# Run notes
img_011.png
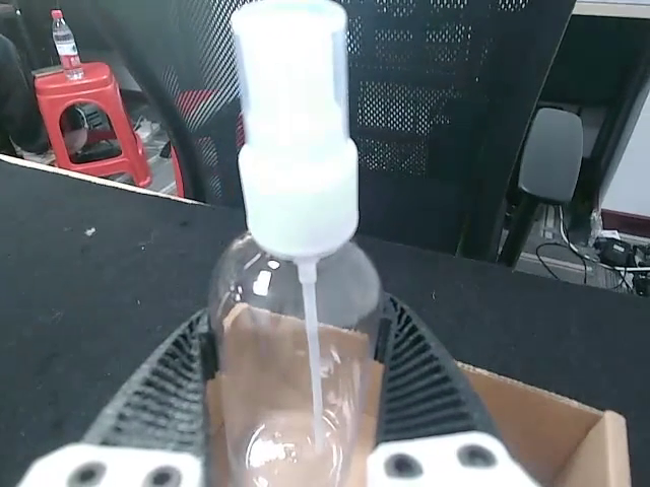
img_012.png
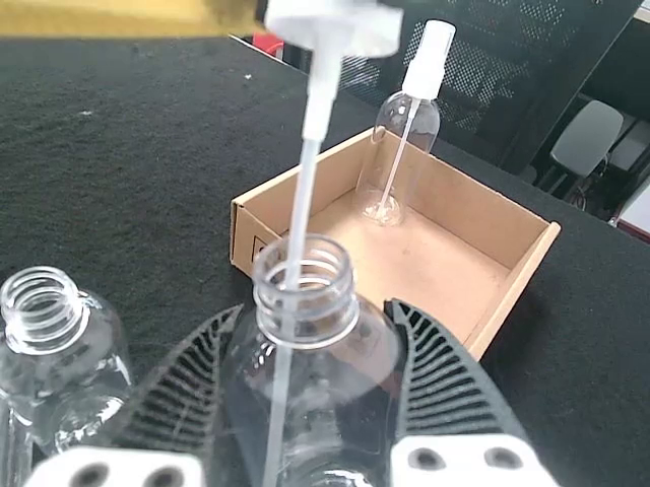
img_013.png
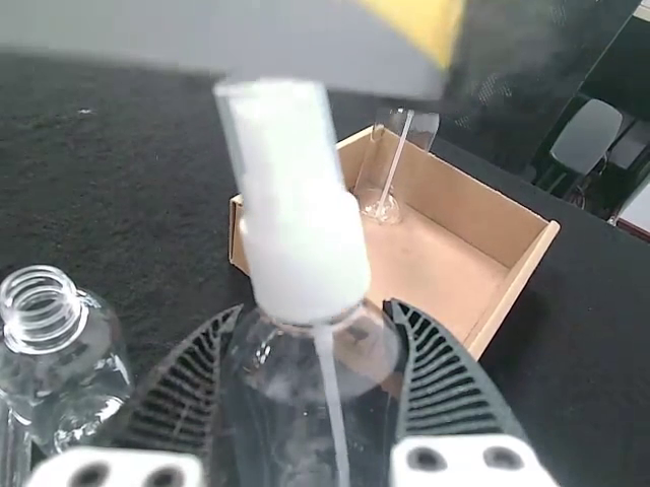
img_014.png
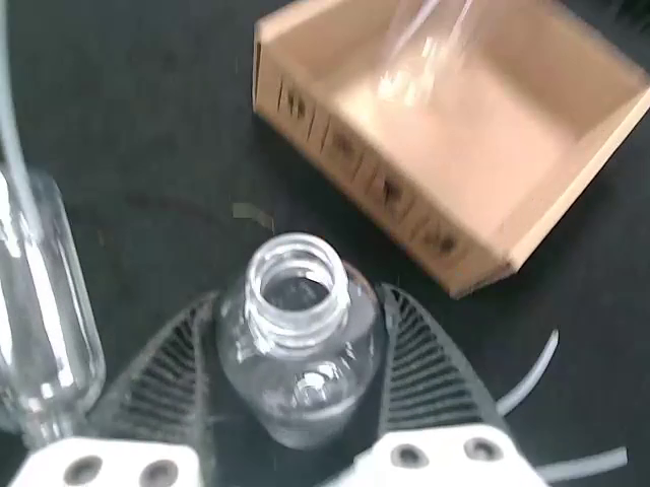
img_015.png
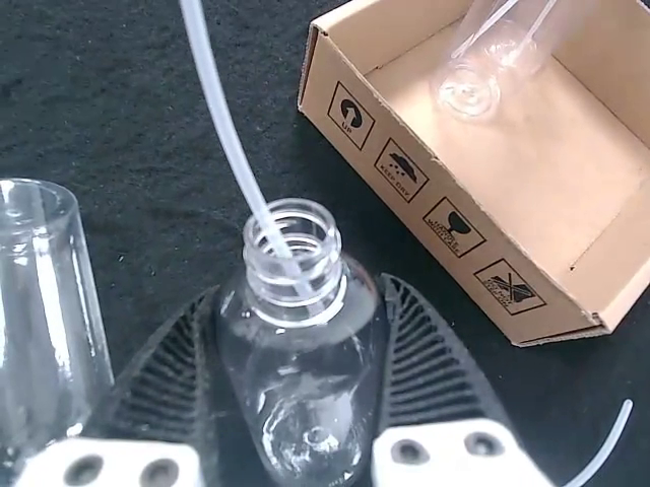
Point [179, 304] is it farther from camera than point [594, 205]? no
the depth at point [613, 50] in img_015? 235 millimetres
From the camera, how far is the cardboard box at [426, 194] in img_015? 183 millimetres
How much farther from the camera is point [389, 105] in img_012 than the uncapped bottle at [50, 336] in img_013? 155 millimetres
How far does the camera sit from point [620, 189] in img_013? 1385 millimetres
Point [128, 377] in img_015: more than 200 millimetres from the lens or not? no
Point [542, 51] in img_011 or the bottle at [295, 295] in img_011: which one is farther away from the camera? point [542, 51] in img_011
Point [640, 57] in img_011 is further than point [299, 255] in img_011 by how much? 1047 millimetres
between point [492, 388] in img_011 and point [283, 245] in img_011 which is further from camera point [492, 388] in img_011
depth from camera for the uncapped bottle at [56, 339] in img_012 147 millimetres
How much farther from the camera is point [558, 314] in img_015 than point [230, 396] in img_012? 57 millimetres
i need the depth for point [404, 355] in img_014 100 millimetres
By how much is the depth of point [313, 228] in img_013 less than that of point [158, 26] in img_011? 375 millimetres
